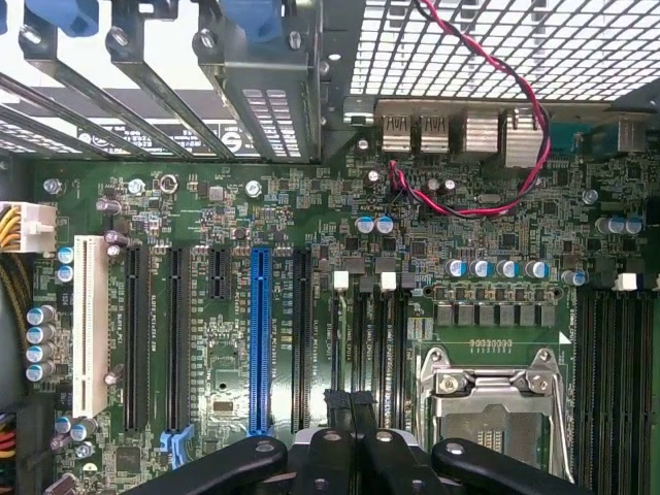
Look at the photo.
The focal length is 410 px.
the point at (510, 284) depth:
20.6 centimeters
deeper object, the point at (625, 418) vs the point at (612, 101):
The point at (625, 418)
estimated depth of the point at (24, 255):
19.5 centimeters
